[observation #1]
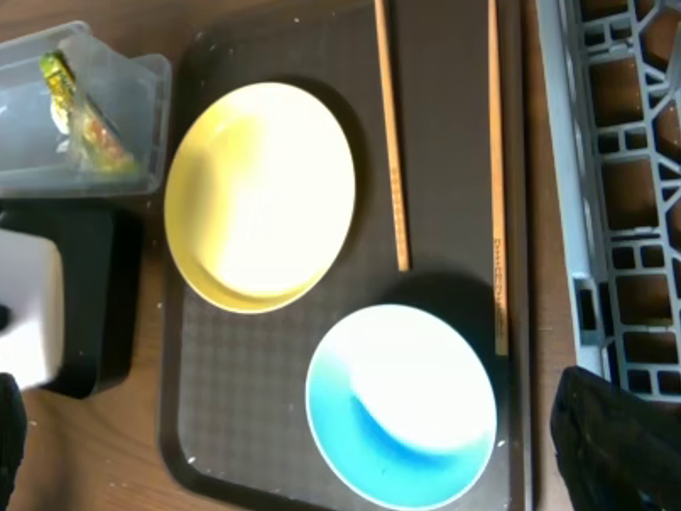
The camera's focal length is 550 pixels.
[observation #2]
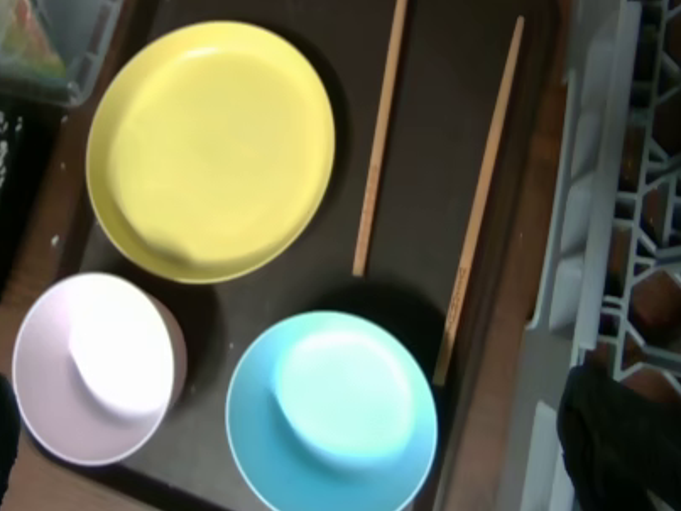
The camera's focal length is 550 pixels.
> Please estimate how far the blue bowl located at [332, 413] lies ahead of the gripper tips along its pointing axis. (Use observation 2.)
19.3 cm.
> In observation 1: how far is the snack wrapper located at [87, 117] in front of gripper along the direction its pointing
38.4 cm.
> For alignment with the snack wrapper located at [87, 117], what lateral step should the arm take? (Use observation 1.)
Left 16.4 cm.
